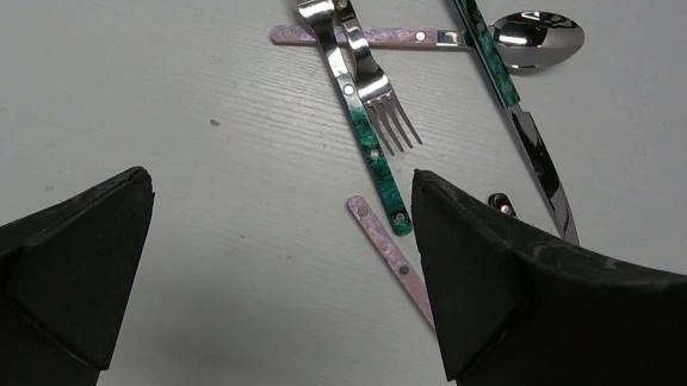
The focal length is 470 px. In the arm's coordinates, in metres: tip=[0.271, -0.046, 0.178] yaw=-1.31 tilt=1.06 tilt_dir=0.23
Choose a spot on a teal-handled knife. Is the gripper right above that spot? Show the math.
Teal-handled knife: at (521, 119)
Going straight down, the gripper lands at: (275, 195)
Offset right in the picture ≈ 0.167 m
Offset up in the picture ≈ 0.052 m
Picture right, in the arm's axes = (cos(yaw), sin(yaw)) = (cos(-1.31), sin(-1.31)) = (0.258, -0.966)
Picture up, in the arm's axes = (-sin(yaw), cos(yaw)) = (0.966, 0.258)
Move = offset right × picture right + offset up × picture up = 0.167 × (0.258, -0.966) + 0.052 × (0.966, 0.258) = (0.093, -0.148) m
Goal = tip + move = (0.271, -0.046) + (0.093, -0.148) = (0.364, -0.194) m
Distance to move = √(0.093² + (-0.148)²) = 0.175 m
Lined up (within 0.02 m)? 0.175 ≥ 0.02, so no
